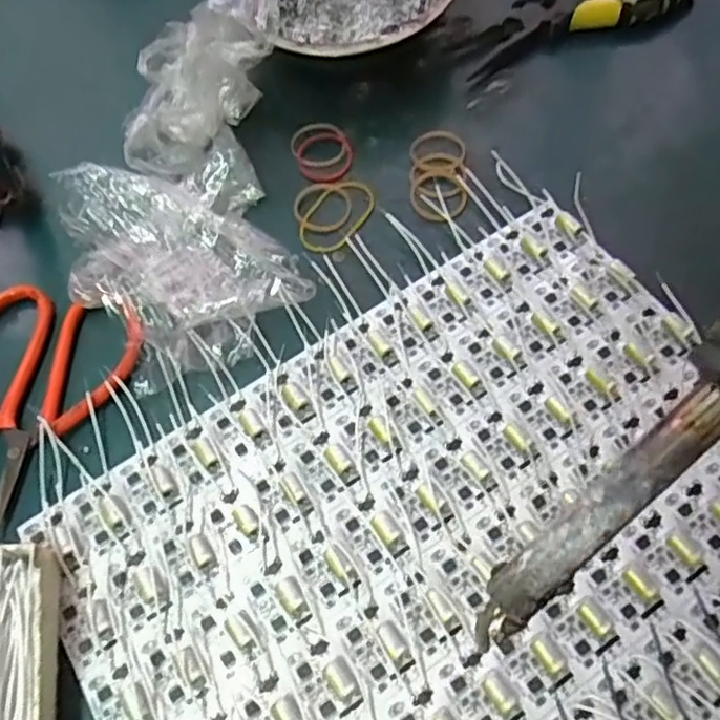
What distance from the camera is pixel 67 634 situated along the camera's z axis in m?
0.25

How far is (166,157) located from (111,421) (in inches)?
5.56

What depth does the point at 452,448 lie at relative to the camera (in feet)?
0.91

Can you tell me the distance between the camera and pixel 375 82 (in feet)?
1.21

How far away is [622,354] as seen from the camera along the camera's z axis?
0.29 metres

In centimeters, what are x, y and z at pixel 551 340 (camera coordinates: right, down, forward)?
(8.6, -0.9, 29.4)

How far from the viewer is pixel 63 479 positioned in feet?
0.92

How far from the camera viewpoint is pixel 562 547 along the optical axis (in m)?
0.18

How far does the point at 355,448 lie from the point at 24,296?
18.1 centimetres

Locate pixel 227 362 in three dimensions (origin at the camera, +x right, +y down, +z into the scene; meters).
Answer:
(-0.061, 0.001, 0.298)

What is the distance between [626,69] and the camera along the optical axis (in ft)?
1.19

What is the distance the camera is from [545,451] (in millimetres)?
274

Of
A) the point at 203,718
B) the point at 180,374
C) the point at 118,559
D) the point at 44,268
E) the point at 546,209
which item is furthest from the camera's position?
the point at 44,268

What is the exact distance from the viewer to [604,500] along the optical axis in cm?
17.7

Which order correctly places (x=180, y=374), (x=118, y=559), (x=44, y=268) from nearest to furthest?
1. (x=118, y=559)
2. (x=180, y=374)
3. (x=44, y=268)

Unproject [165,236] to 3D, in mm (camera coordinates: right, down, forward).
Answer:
(-95, -60, 318)

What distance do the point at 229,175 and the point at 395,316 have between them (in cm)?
11.5

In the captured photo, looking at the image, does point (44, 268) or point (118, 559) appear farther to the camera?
point (44, 268)

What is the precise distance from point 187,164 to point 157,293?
0.08 meters

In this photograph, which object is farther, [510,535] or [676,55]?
[676,55]

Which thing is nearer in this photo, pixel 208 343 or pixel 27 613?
pixel 27 613

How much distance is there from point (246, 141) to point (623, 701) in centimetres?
30.3
